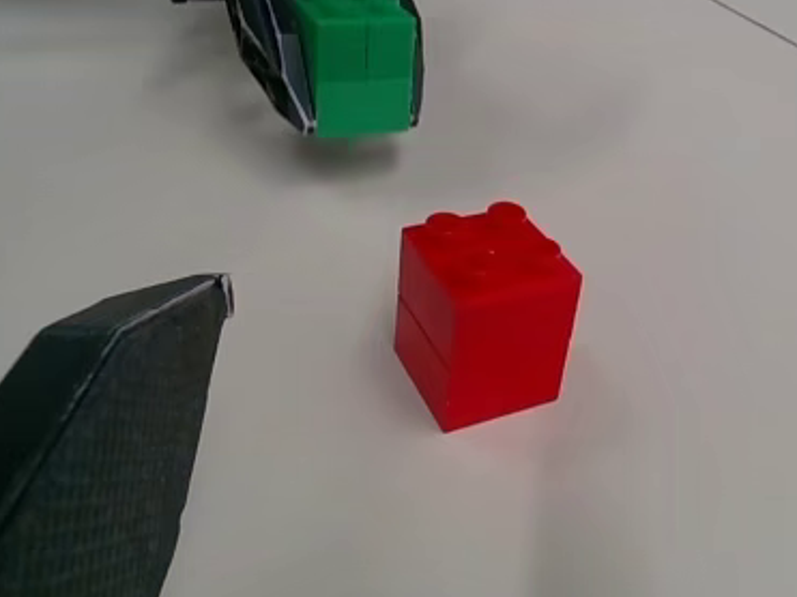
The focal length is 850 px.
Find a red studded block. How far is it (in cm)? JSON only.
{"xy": [488, 288], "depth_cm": 17.8}
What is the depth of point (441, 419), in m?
0.191
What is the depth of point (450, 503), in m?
0.175
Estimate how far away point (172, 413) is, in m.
0.082
